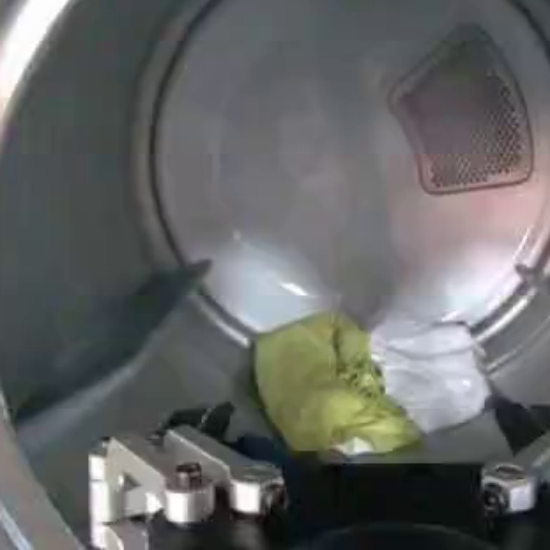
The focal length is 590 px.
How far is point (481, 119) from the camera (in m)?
0.079
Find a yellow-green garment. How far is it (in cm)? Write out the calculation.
Location: (331, 409)
Opposite edges: (272, 423), (377, 368)
Size in pixels = sqrt((377 - 272)^2 + (423 - 368)^2) = 119 px
True size: about 1.5 cm
Depth = focal length * true size / size in pixels = 590 * 1.5 / 119 = 7.4 cm
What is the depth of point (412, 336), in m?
0.076
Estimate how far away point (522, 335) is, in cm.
7.5
